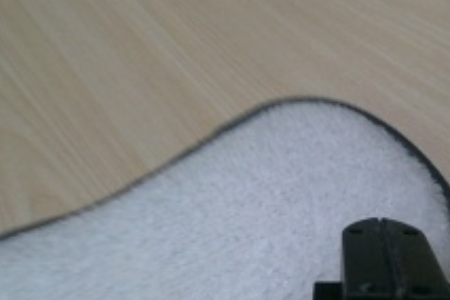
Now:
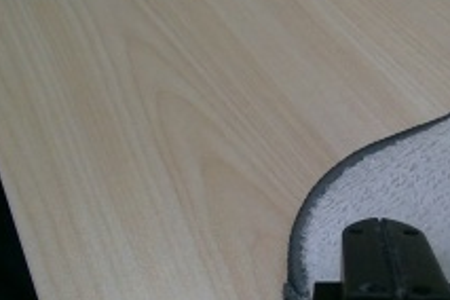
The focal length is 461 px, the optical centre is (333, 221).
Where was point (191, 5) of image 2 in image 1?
[33, 41]
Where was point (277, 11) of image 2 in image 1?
[114, 43]
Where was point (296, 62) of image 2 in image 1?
[128, 92]
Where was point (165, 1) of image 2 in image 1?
[9, 38]
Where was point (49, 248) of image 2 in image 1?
out of view
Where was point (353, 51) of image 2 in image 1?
[181, 78]
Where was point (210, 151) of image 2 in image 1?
[39, 185]
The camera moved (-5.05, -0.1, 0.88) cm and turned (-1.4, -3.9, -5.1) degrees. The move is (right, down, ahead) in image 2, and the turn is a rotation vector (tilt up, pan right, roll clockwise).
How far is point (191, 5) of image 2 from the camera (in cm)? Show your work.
In image 1: (33, 41)
Lens distortion: small
Without the rotation = (33, 41) rotated by (1.4, 3.9, 5.1) degrees = (90, 11)
Shift in x = 90 − 191 = -101 px
Pixels from centre = 90 − 333 = -243 px
Depth = (focal length × move right − pixels from centre × move ahead) ÷ shift = (461 × (-5.05) − (-243) × 0.88) ÷ (-101) = (-2328.05 − (-213.84)) ÷ (-101) = -2114.21 ÷ (-101) = 20.9 cm
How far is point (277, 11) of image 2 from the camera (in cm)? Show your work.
In image 1: (114, 43)
Lens distortion: small
Without the rotation = (114, 43) rotated by (1.4, 3.9, 5.1) degrees = (166, 18)
Shift in x = 166 − 277 = -111 px
Pixels from centre = 166 − 333 = -167 px
Depth = (focal length × move right − pixels from centre × move ahead) ÷ shift = (461 × (-5.05) − (-167) × 0.88) ÷ (-111) = (-2328.05 − (-146.96)) ÷ (-111) = -2181.09 ÷ (-111) = 19.6 cm
